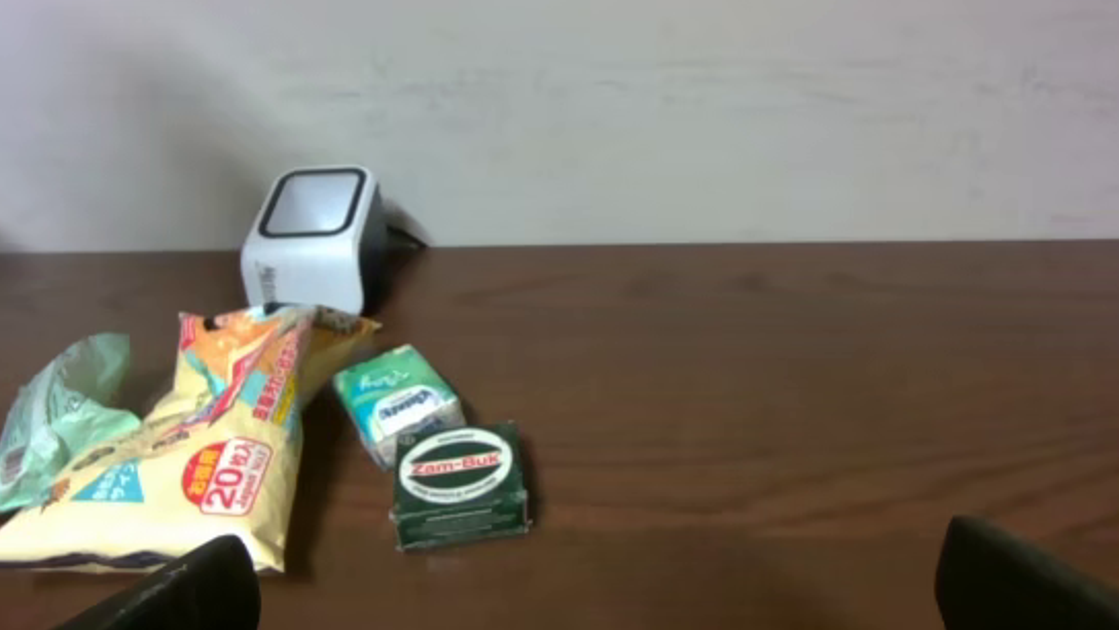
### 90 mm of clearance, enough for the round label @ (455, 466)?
Yes

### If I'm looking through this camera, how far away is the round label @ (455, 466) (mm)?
Approximately 326 mm

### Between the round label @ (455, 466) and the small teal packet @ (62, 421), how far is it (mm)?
Approximately 211 mm

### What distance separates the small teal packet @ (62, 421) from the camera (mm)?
Approximately 345 mm

